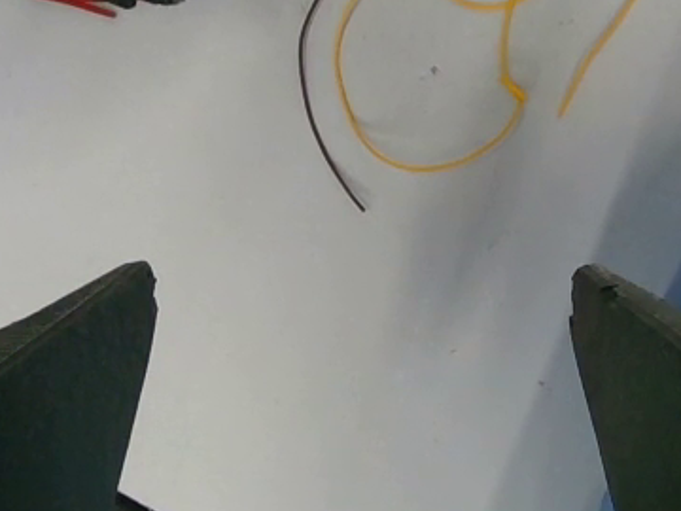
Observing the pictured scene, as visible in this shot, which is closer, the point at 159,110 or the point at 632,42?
the point at 632,42

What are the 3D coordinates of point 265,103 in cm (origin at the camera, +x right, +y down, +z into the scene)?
(-3.5, -7.3, 34.9)

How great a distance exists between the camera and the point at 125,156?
1.220 ft

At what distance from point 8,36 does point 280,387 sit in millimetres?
234

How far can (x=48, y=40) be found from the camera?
0.382m

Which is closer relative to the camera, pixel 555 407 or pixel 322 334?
pixel 555 407

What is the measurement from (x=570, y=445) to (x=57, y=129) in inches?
11.47

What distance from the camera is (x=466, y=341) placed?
0.328 m

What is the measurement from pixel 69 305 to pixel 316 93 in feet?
0.785

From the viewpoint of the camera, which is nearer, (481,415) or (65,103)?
(481,415)

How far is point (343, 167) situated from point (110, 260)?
5.11 inches

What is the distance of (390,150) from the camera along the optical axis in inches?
13.11

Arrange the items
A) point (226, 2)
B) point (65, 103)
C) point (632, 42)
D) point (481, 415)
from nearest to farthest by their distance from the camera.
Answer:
point (632, 42), point (481, 415), point (226, 2), point (65, 103)

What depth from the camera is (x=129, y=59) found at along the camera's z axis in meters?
0.369

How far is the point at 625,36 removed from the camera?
0.989 feet

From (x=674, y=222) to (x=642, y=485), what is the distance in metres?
0.215

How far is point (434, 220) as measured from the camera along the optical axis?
12.95 inches

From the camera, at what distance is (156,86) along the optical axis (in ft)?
1.198

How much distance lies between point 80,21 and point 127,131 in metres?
0.064

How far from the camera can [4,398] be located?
0.091 m

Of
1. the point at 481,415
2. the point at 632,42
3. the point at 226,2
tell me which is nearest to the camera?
the point at 632,42

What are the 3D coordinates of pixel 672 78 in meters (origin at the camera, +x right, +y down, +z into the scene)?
(0.138, -0.073, 0.297)

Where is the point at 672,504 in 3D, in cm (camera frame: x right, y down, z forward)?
(4.5, 3.4, 10.2)
